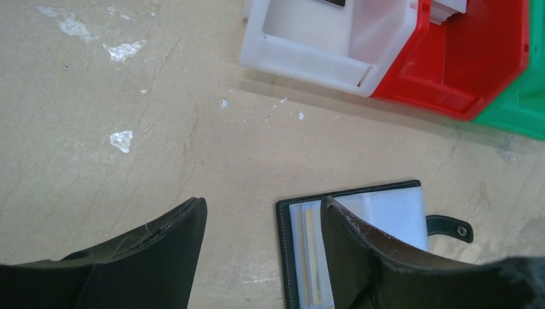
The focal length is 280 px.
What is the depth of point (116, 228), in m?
0.207
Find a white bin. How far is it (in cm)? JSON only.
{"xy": [319, 38], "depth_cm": 26.4}
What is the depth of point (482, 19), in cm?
27.5
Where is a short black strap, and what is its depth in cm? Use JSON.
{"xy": [445, 225], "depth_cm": 28.6}
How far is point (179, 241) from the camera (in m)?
0.106
